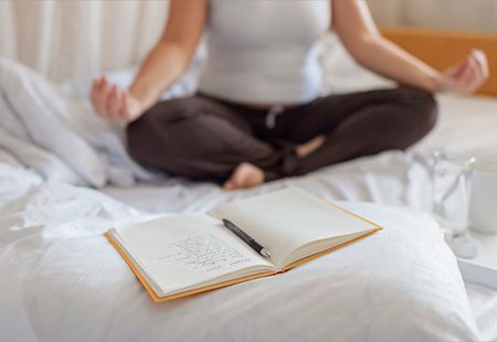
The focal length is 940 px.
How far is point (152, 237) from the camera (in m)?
1.05
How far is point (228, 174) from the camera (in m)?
1.51
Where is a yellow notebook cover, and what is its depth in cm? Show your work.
Location: (239, 279)
Edge pixels: (141, 281), (382, 228)
Apparent size = √((382 - 141)² + (281 - 228)²) = 247 px
Physical size ≈ 24.3 cm
Distance = focal length × physical size / apparent size = 940 × 24.3 / 247 = 92.5 cm
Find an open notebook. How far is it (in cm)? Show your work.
Location: (223, 252)
Edge pixels: (126, 260), (380, 227)
Apparent size = √((380 - 126)² + (260 - 227)²) = 256 px
Physical size ≈ 27.8 cm
Distance = focal length × physical size / apparent size = 940 × 27.8 / 256 = 102.1 cm
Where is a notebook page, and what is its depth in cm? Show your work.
Location: (289, 221)
Edge pixels: (210, 212), (376, 227)
Apparent size = √((376 - 210)² + (227 - 212)²) = 167 px
Physical size ≈ 18.8 cm
Distance = focal length × physical size / apparent size = 940 × 18.8 / 167 = 105.8 cm
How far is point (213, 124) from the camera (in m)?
1.50
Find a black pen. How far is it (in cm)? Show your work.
Location: (246, 238)
Edge pixels: (223, 220), (270, 257)
Apparent size = √((270 - 223)² + (257 - 220)²) = 60 px
Physical size ≈ 6.5 cm
Distance = focal length × physical size / apparent size = 940 × 6.5 / 60 = 101.8 cm
